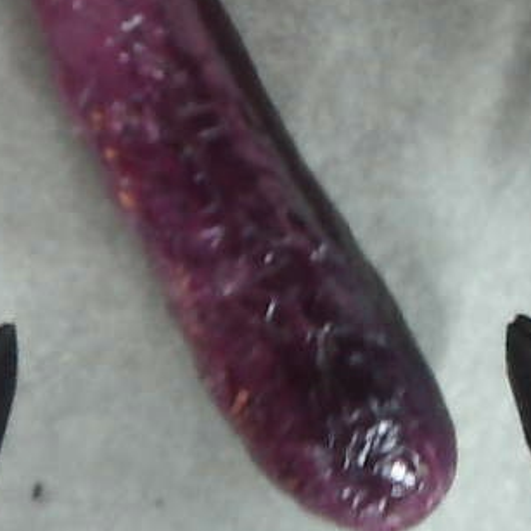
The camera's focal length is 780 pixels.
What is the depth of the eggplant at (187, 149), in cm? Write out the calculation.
Actual span: about 3.4 cm
Opposite edges: (112, 190), (272, 104)
Apparent span = sqrt((272 - 112)^2 + (190 - 104)^2) = 182 px
Distance = focal length * actual span / apparent span = 780 * 3.4 / 182 = 14.6 cm
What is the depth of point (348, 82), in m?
0.17
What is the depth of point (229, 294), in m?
0.15
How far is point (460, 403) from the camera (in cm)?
19.0
